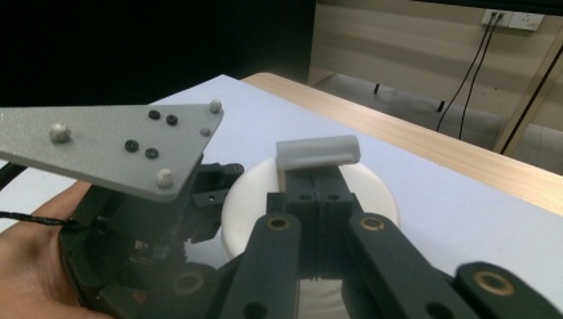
What's the biggest dimension of the small grey block (meters)?
Answer: 0.028m
